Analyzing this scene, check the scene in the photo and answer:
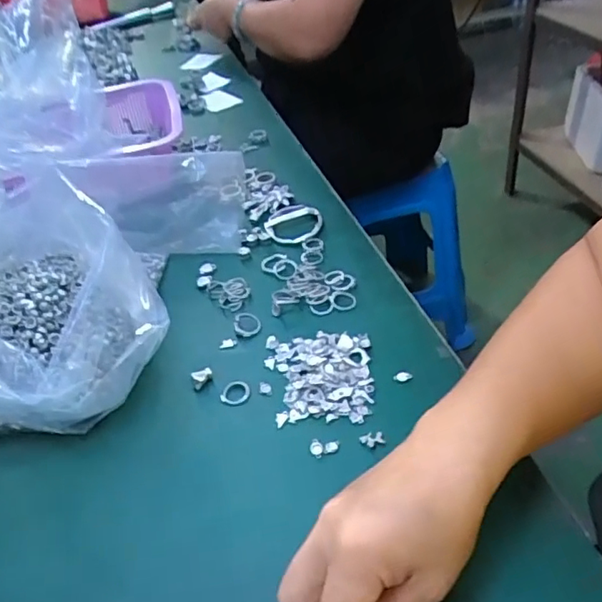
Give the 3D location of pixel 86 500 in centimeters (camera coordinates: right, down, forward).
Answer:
(-14.1, 13.1, 36.8)

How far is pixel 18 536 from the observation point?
0.359 metres

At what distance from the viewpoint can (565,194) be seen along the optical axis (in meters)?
1.552

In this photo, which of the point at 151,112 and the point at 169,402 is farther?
the point at 151,112

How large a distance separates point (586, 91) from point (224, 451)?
1344 millimetres

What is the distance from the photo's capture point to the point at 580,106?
138.3 cm

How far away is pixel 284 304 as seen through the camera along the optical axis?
0.489 m

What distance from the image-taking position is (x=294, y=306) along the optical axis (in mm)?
493

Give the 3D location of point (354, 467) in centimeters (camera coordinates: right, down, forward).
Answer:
(3.5, 10.9, 36.9)

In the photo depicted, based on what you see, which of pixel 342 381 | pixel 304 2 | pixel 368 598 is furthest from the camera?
pixel 304 2

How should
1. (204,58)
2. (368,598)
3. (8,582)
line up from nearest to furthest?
(368,598)
(8,582)
(204,58)

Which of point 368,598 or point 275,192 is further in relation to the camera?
point 275,192

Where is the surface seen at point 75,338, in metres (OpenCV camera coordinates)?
(-0.165, 0.028, 0.412)

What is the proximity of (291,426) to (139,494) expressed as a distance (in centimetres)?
11.1

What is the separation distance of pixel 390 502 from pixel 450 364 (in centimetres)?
18.5

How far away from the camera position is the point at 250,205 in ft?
2.031

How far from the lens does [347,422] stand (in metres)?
0.397

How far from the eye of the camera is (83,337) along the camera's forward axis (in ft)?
1.354

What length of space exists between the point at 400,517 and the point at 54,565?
0.219 m

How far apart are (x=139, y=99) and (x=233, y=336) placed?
432mm

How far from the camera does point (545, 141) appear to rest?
4.992 feet

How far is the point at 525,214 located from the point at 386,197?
708 millimetres
